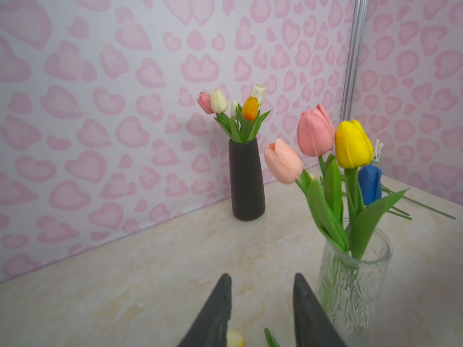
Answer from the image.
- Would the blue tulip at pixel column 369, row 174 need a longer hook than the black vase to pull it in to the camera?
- No.
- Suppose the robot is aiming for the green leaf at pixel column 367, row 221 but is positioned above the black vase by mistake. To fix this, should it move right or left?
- Right.
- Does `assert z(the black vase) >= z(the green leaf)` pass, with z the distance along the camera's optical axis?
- Yes.
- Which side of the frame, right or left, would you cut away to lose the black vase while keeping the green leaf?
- Left.
